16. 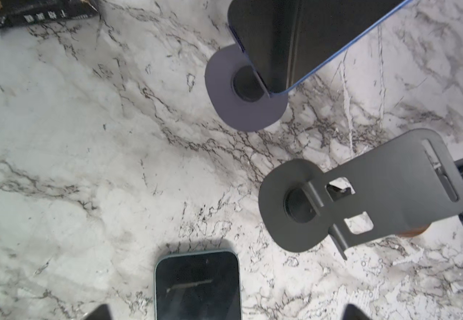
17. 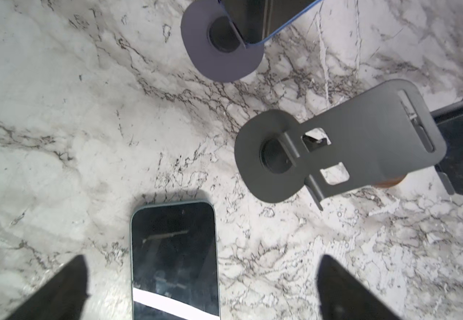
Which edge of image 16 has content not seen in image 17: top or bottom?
top
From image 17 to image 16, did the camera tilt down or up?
up
